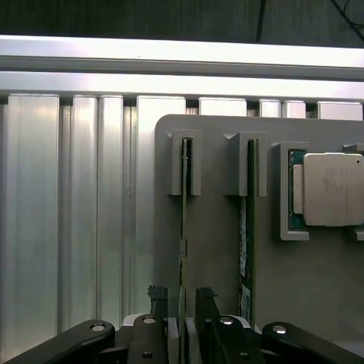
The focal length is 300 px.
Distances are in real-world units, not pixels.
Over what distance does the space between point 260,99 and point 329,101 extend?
0.047 m

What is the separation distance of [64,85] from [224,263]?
14.8 cm

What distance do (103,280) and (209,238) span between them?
7.1cm

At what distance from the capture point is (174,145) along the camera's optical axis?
6.43 inches

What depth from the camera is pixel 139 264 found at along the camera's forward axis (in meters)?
0.182

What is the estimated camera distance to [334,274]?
0.624 ft

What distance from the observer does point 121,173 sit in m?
0.186

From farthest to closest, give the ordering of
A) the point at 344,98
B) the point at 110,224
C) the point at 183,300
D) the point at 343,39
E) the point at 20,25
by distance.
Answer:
the point at 343,39 → the point at 20,25 → the point at 344,98 → the point at 110,224 → the point at 183,300

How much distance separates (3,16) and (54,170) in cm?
111.8

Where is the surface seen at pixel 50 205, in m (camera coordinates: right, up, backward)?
(-0.081, -0.014, -0.180)

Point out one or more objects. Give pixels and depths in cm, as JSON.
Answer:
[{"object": "ram", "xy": [183, 196], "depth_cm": 16.0}]

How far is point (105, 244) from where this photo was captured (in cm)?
18.3

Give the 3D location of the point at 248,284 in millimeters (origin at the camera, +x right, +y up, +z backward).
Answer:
(37, -57, -166)

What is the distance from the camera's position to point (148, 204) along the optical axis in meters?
0.184

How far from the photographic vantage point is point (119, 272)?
183 millimetres

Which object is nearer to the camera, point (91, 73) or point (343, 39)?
point (91, 73)

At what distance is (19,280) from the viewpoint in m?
0.176

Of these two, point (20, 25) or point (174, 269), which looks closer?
point (174, 269)
